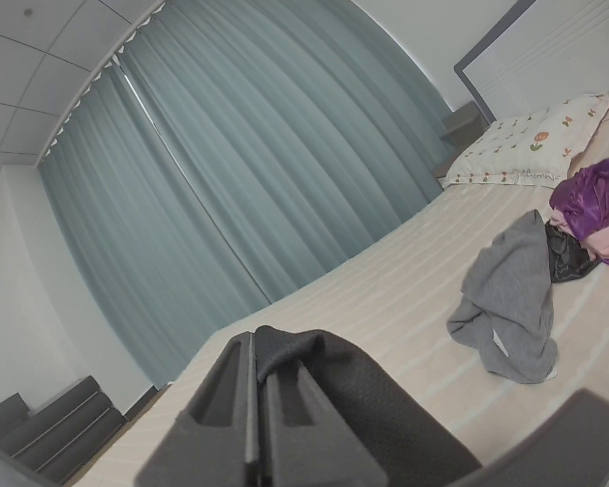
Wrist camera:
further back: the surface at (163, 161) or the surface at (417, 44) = The surface at (163, 161)
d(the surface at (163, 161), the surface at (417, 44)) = 1.86 m
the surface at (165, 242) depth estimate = 1.55 m
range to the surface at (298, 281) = 1.55 m
